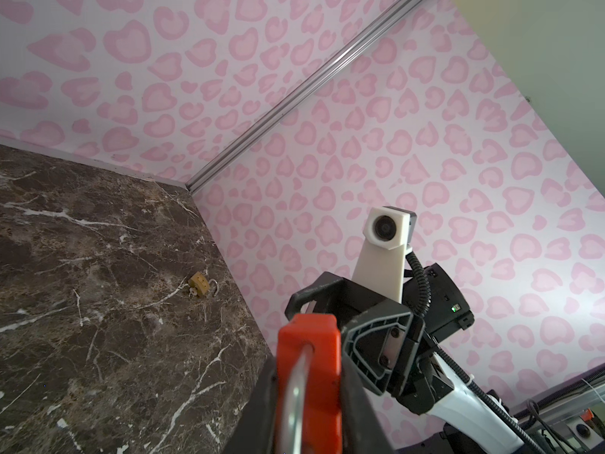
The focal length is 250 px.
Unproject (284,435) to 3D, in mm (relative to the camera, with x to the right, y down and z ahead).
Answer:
(-4, 48, 63)

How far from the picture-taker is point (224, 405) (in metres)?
0.505

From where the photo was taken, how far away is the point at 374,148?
0.750 meters

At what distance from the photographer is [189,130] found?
2.225 feet

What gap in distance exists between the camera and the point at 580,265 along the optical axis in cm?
62.2

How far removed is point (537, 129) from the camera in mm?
646

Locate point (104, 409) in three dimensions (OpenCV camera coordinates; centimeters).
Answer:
(-26.3, 22.7, 34.1)

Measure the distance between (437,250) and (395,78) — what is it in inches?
18.77

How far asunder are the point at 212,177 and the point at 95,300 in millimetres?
540

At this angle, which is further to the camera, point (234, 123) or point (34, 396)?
point (234, 123)

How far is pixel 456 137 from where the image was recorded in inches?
27.36

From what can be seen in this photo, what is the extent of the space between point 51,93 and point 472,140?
0.918 metres

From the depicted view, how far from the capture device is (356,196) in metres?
0.764

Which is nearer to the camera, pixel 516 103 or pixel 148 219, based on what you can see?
pixel 148 219

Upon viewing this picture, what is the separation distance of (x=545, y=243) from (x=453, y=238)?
0.214 meters

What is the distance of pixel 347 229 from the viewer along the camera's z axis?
77.1 cm

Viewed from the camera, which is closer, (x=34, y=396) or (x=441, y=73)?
(x=34, y=396)

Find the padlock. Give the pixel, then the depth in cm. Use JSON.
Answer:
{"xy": [312, 354], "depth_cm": 8.2}
